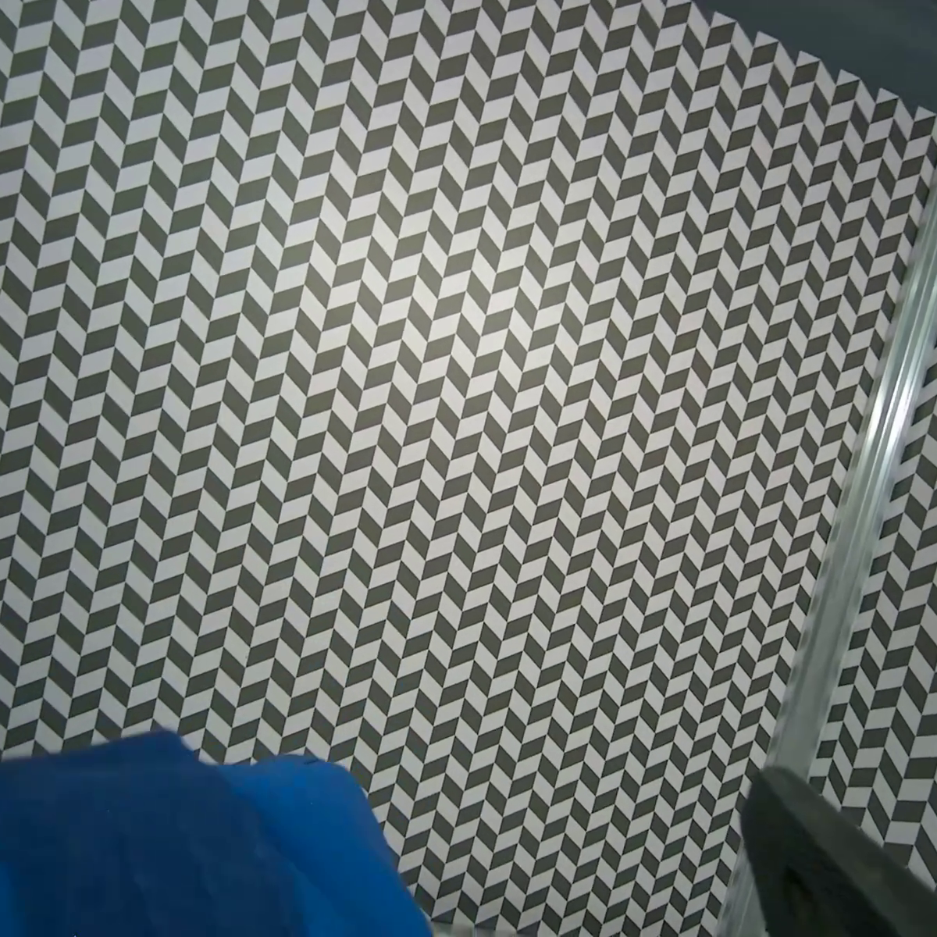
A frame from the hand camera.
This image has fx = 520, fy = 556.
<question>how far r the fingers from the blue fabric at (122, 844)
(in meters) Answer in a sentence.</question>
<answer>The Euclidean distance from the gripper fingertips to the blue fabric at (122, 844) is 0.066 m.</answer>
